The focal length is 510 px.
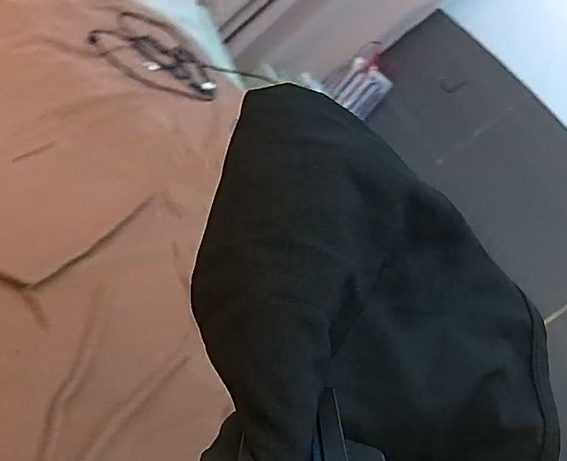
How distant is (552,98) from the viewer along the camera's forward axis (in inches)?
61.63

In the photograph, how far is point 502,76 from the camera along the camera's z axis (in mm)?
1700

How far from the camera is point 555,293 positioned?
1372 mm

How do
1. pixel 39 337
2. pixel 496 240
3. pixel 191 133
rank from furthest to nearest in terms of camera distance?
pixel 496 240, pixel 191 133, pixel 39 337

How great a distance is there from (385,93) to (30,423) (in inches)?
74.88

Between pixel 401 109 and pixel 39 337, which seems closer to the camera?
pixel 39 337

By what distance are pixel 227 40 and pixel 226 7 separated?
0.13 meters

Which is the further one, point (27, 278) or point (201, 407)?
point (201, 407)

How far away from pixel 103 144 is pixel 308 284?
18.59 inches

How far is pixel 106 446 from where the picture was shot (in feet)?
0.96

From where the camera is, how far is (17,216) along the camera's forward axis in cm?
36.1

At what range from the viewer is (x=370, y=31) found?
183.3 centimetres

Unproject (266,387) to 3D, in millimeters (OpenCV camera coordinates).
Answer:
(-3, 32, 102)

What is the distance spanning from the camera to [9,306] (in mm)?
304

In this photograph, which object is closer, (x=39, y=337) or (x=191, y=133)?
(x=39, y=337)

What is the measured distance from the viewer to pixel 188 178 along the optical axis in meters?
0.64

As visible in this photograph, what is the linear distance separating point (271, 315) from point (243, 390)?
1.8cm

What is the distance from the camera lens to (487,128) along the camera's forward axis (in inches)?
65.98

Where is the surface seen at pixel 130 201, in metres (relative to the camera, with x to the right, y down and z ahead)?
(-0.154, -0.030, 0.504)

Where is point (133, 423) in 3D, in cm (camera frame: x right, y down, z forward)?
(-10.4, 13.2, 32.6)

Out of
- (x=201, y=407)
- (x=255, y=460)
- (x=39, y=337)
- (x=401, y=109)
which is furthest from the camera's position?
(x=401, y=109)

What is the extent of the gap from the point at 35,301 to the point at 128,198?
199mm

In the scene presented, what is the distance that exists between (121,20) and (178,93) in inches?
7.53
